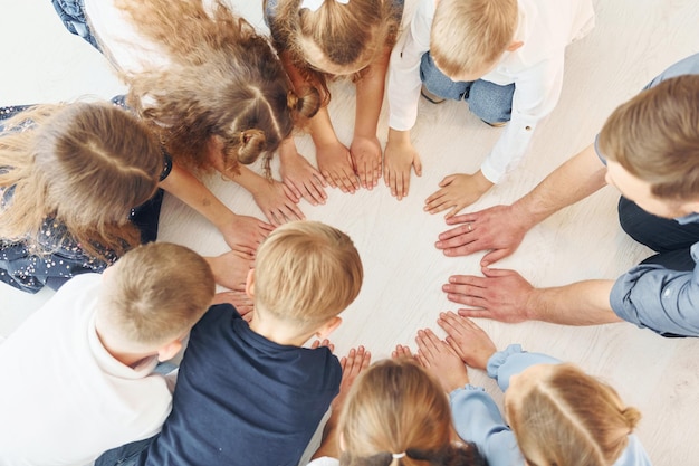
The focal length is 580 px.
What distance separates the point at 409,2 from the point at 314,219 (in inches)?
21.2

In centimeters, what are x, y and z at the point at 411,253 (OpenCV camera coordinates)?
(14, 4, 127)

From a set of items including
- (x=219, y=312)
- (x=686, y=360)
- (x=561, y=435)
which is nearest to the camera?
(x=561, y=435)

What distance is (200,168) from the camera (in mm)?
1228

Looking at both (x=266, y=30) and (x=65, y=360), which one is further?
(x=266, y=30)

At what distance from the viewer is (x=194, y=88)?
39.5 inches

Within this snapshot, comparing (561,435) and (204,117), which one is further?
(204,117)

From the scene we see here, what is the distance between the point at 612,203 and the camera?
1.28 meters

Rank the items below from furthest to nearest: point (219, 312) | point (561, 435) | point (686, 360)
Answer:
point (686, 360)
point (219, 312)
point (561, 435)

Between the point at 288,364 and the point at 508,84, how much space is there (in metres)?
0.68

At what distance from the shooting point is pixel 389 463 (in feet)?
2.39

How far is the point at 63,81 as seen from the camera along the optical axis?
1367mm

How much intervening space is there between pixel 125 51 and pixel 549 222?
93cm

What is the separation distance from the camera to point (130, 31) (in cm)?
106

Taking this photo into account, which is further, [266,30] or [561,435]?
[266,30]

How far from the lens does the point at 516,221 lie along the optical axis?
1.23 m

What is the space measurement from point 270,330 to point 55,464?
0.43 m

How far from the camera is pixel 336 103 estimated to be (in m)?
1.36

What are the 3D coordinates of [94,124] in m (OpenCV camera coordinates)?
(-0.40, -0.17, 0.92)

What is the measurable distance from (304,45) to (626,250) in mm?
817

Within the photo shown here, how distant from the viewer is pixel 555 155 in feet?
4.33

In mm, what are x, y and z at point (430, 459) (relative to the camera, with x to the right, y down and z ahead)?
(103, 290, 742)

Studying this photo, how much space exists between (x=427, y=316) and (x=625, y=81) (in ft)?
2.39
